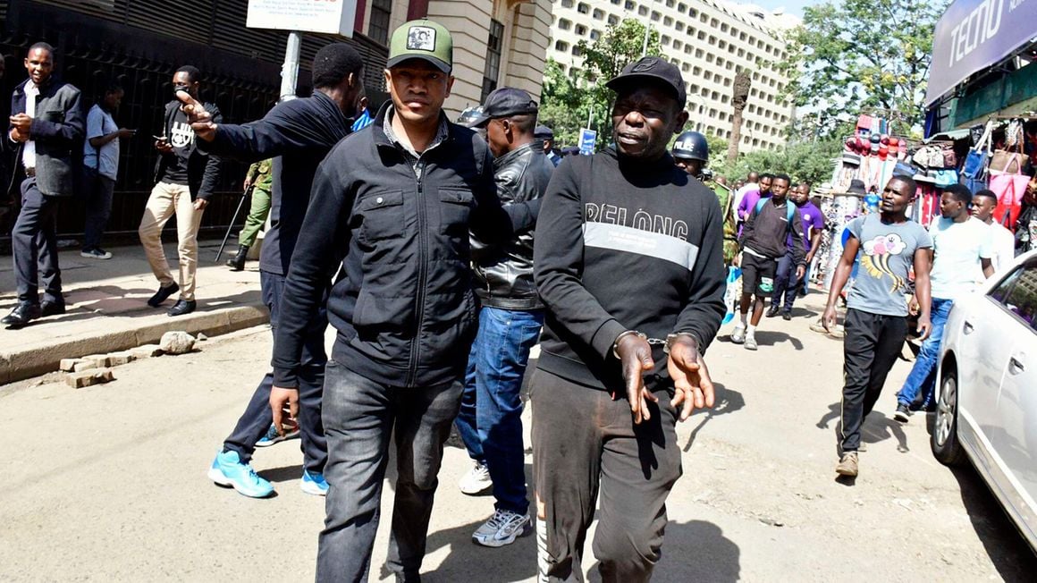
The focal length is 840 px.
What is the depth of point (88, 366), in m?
5.53
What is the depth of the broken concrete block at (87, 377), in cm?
536.7
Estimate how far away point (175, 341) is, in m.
6.36
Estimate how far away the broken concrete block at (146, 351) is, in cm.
620.3
